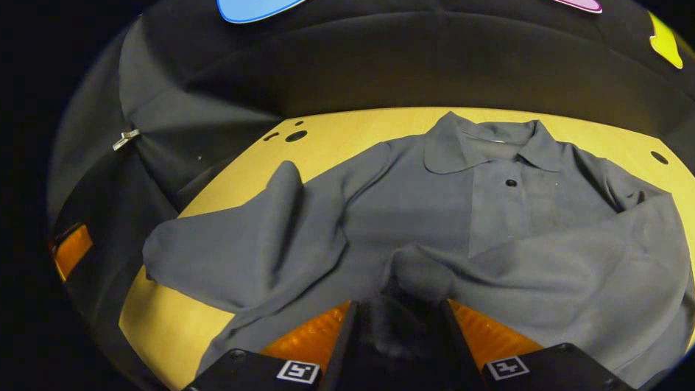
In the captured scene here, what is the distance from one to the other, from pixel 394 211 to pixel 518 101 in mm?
411

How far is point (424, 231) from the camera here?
22.4cm

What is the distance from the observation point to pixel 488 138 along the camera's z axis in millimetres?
321

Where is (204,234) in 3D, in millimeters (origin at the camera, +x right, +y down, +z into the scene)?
(-219, 61, 304)

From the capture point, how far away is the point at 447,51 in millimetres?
339

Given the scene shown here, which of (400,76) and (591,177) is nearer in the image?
(591,177)

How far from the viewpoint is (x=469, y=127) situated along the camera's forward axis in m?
0.34

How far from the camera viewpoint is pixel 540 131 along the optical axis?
0.921 ft

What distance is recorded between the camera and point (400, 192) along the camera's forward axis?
285 mm

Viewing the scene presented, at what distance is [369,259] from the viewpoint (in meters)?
0.21

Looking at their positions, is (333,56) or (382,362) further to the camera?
(333,56)

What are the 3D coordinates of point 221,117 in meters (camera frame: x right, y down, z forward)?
(-0.366, -0.248, 0.570)

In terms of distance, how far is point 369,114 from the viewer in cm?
53.2

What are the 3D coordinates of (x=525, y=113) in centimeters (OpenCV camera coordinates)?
(37.3, -21.2, 37.7)

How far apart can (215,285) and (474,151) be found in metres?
0.39

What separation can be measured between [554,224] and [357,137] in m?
0.38

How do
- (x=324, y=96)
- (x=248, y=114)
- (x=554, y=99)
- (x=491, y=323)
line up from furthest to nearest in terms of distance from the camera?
(x=248, y=114) > (x=324, y=96) > (x=554, y=99) > (x=491, y=323)

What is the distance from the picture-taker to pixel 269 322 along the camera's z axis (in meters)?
0.18

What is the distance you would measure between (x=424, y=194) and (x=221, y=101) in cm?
59.9

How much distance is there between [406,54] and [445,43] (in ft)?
0.27

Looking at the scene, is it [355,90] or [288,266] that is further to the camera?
[355,90]

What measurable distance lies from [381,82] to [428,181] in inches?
12.47

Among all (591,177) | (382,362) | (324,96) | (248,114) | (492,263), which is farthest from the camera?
(248,114)
